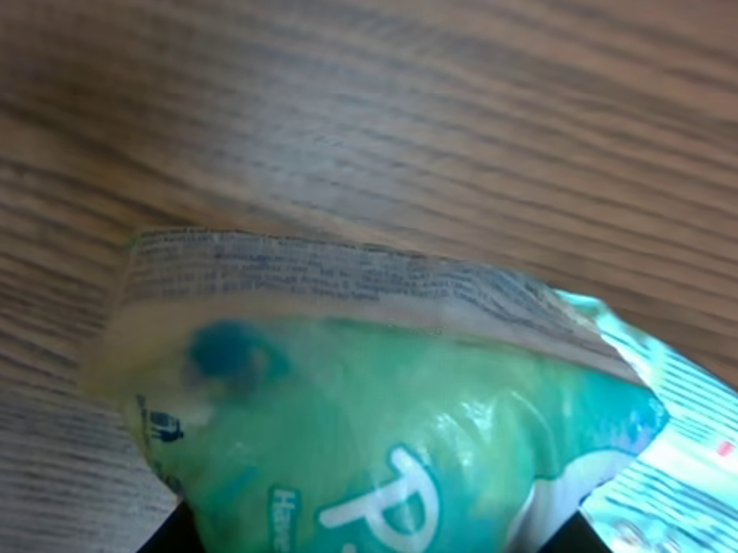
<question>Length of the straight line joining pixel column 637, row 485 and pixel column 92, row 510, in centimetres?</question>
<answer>About 16.7 centimetres.</answer>
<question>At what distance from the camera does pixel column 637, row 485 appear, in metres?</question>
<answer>About 0.177 metres from the camera.</answer>
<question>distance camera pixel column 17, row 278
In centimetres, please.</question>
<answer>The depth is 13.0 centimetres.</answer>
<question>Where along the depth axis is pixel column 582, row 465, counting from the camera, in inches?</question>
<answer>Depth: 2.6 inches.</answer>
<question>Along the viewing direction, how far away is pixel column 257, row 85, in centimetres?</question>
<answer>Maybe 13.9 centimetres.</answer>
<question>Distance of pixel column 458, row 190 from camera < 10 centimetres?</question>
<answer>no</answer>
